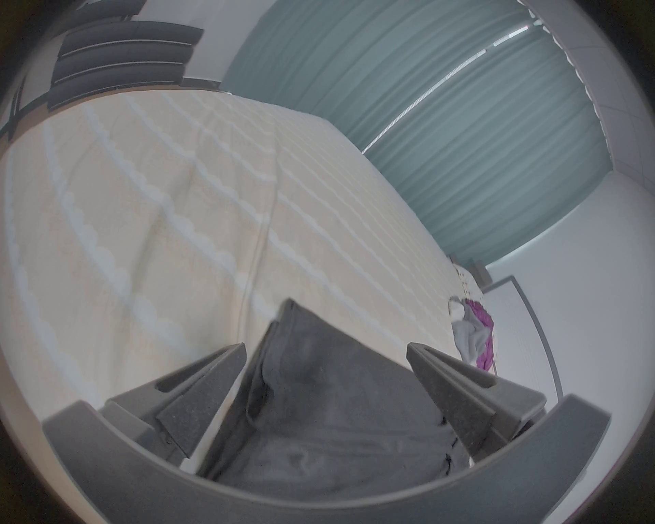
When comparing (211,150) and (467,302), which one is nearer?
(211,150)

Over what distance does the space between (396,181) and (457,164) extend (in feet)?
1.778

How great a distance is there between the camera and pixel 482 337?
1.541 feet

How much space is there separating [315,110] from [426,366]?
1.735 m

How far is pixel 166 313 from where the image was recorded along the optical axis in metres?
0.099

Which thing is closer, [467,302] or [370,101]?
[467,302]

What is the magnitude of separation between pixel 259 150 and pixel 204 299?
0.942ft

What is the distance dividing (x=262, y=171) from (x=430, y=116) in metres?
1.489

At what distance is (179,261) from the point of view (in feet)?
0.403

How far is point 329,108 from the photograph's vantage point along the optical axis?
1160mm

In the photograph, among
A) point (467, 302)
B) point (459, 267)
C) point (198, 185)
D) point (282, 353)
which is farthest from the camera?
point (459, 267)

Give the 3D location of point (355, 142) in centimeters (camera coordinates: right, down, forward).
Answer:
(24.1, -97.9, 126.8)

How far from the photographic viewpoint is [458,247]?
5.030 ft

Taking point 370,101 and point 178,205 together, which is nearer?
point 178,205

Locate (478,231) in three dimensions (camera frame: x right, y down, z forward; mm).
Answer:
(1453, -297, 1363)

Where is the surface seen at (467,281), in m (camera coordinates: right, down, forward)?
(1.103, 0.149, 1.153)

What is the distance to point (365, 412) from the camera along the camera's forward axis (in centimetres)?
15.5

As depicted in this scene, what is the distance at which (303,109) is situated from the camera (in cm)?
121.6

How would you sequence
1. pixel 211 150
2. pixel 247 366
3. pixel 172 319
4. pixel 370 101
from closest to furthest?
1. pixel 172 319
2. pixel 247 366
3. pixel 211 150
4. pixel 370 101

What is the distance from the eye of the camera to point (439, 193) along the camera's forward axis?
1.301 metres

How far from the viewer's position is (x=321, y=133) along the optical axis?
67.5 cm

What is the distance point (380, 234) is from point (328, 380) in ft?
1.242

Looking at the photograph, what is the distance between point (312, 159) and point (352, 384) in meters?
0.480
